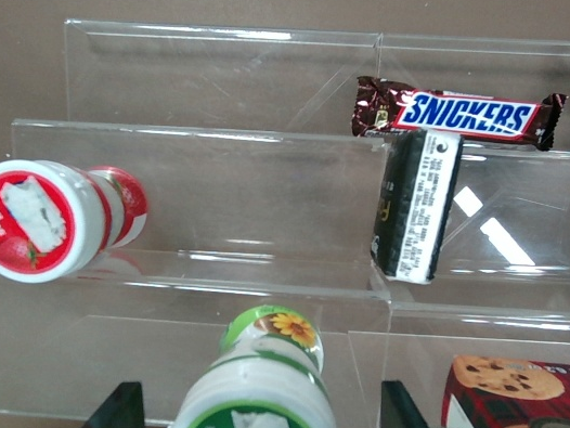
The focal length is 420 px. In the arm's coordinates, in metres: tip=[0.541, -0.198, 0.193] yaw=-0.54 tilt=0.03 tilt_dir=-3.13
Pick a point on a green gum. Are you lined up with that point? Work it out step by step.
Green gum: pixel (258, 424)
Going straight down, the gripper lands at: (263, 387)
Offset right in the image ~ 0.001 m
Offset up in the image ~ 0.004 m
Image right, in the arm's axes = (cos(yaw), sin(yaw)) = (cos(-0.54), sin(-0.54)) = (0.858, -0.514)
Image up, in the arm's axes = (-sin(yaw), cos(yaw)) = (0.514, 0.858)
Move = offset right * image right + offset up * image up = 0.001 * (0.858, -0.514) + 0.004 * (0.514, 0.858) = (0.003, 0.003) m
Goal = tip + move = (0.541, -0.198) + (0.003, 0.003) = (0.544, -0.195) m
Distance to move = sqrt(0.003**2 + 0.003**2) = 0.004 m
Lined up (within 0.02 m)? 0.004 < 0.02, so yes
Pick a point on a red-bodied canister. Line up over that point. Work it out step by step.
Red-bodied canister: pixel (48, 217)
Going straight down, the gripper lands at: (263, 387)
Offset right in the image ~ -0.094 m
Offset up in the image ~ 0.062 m
Image right, in the arm's axes = (cos(yaw), sin(yaw)) = (cos(-0.54), sin(-0.54)) = (0.858, -0.514)
Image up, in the arm's axes = (-sin(yaw), cos(yaw)) = (0.514, 0.858)
Move = offset right * image right + offset up * image up = -0.094 * (0.858, -0.514) + 0.062 * (0.514, 0.858) = (-0.049, 0.102) m
Goal = tip + move = (0.541, -0.198) + (-0.049, 0.102) = (0.492, -0.096) m
Distance to move = sqrt((-0.049)**2 + 0.102**2) = 0.113 m
Lined up before the move (within 0.02 m)? 0.113 >= 0.02, so no
